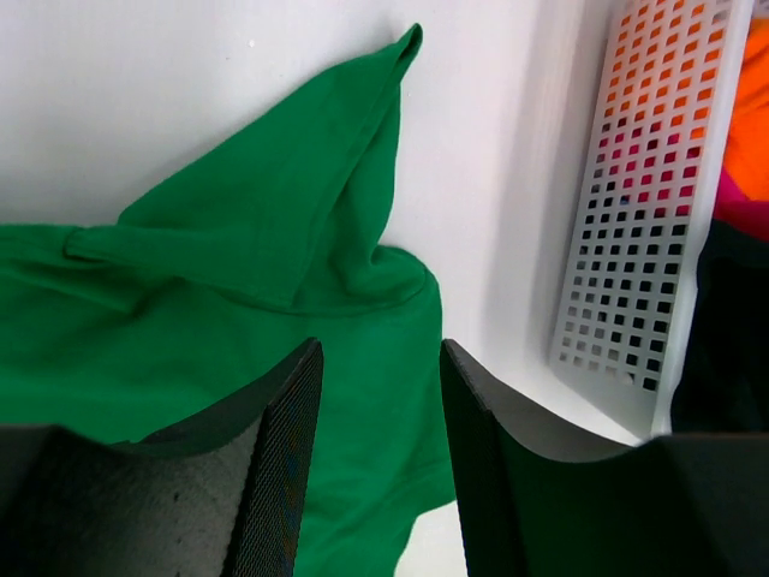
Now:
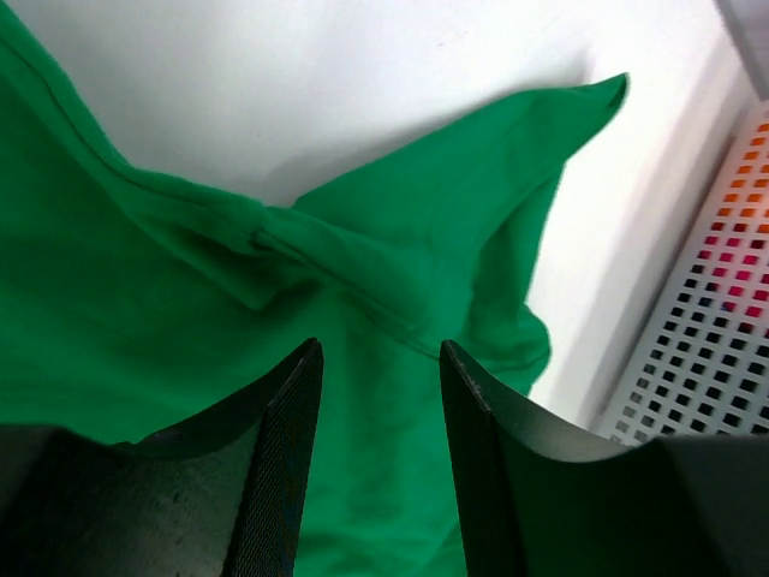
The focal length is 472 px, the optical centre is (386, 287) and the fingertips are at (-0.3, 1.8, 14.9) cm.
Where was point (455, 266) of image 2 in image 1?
[301, 235]
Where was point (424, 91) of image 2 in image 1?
[224, 98]
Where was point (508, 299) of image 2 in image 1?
[358, 249]
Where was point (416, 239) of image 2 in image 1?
[251, 222]
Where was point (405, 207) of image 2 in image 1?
[227, 197]
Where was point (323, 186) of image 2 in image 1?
[137, 200]
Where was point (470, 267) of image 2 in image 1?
[320, 231]
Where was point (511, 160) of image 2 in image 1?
[331, 130]
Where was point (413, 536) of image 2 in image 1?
[347, 476]
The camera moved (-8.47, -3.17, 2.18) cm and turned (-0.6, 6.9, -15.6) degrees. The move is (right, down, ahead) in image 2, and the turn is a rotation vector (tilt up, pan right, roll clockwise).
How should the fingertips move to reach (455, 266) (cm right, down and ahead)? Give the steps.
In image 1: (301, 235)
Lens distortion: small
With the camera's turn undone = (301, 235) rotated by (0.6, -6.9, 15.6) degrees = (260, 199)
Parallax in x = 260 - 455 = -195 px
Pixels from centre = 260 - 386 = -126 px
Depth = (focal length × move right - pixels from centre × move ahead) / parallax = (472 × (-8.47) - (-126) × 2.18) / (-195) = (-3997.84 - (-274.68)) / (-195) = -3723.16 / (-195) = 19.1 cm
Right of the camera = (x - centre x) × depth / focal length = (455 - 386) × 19.1 / 472 = 2.8 cm
Down from the camera = (y - centre y) × depth / focal length = (266 - 287) × 19.1 / 472 = -0.8 cm
From the fingertips = (right, down, depth) - fingertips = (2.8, -0.8, 19.1) - (-0.3, 1.8, 14.9) = (3.1, -2.6, 4.2) cm
If I closed now, would that point be between the fingertips? no
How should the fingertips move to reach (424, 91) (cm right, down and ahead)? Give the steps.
In image 1: (224, 98)
Lens distortion: small
With the camera's turn undone = (224, 98) rotated by (0.6, -6.9, 15.6) degrees = (219, 38)
Parallax in x = 219 - 424 = -205 px
Pixels from centre = 219 - 386 = -167 px
Depth = (focal length × move right - pixels from centre × move ahead) / parallax = (472 × (-8.47) - (-167) × 2.18) / (-205) = (-3997.84 - (-364.06)) / (-205) = -3633.78 / (-205) = 17.7 cm
Right of the camera = (x - centre x) × depth / focal length = (424 - 386) × 17.7 / 472 = 1.4 cm
Down from the camera = (y - centre y) × depth / focal length = (91 - 287) × 17.7 / 472 = -7.3 cm
From the fingertips = (right, down, depth) - fingertips = (1.4, -7.3, 17.7) - (-0.3, 1.8, 14.9) = (1.7, -9.1, 2.8) cm
If I closed now, would that point be between the fingertips? no
